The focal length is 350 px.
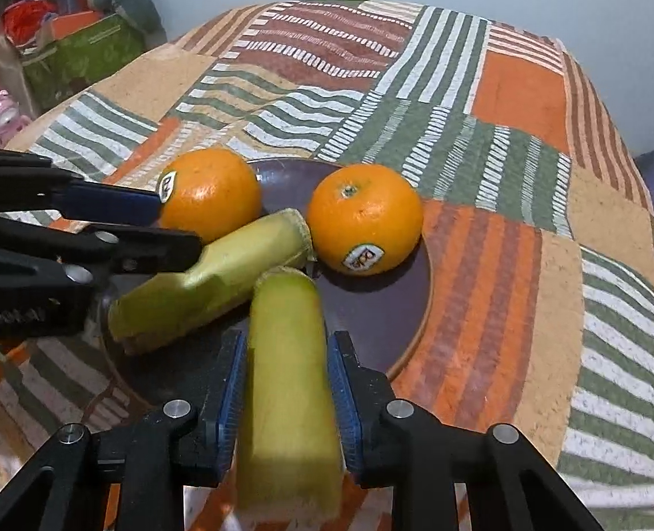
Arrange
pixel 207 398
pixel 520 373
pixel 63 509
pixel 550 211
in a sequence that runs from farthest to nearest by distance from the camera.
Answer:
pixel 550 211, pixel 520 373, pixel 207 398, pixel 63 509

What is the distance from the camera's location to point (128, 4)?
1001mm

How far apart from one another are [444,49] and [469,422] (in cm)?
43.1

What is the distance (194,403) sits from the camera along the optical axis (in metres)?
0.08

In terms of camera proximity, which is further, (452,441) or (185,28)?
(185,28)

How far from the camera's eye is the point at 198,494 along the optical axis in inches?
4.81

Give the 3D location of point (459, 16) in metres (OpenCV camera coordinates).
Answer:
(0.221, -0.381, 0.421)

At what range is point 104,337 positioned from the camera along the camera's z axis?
0.17 metres

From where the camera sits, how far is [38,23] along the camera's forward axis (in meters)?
0.85

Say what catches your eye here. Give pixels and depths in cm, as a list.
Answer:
- striped patchwork cloth (495, 153): 28.3 cm
- dark purple plate (386, 319): 17.3 cm

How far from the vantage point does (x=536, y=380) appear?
0.507 ft

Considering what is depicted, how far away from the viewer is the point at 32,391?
0.14 m

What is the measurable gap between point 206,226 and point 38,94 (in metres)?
1.69

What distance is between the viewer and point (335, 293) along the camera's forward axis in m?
0.19

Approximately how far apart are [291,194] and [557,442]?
8.77 inches

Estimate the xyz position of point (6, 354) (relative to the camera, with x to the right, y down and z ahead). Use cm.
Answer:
(-20.9, 6.2, 15.6)

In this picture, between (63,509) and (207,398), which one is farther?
(207,398)

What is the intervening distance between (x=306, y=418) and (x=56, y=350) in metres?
0.18
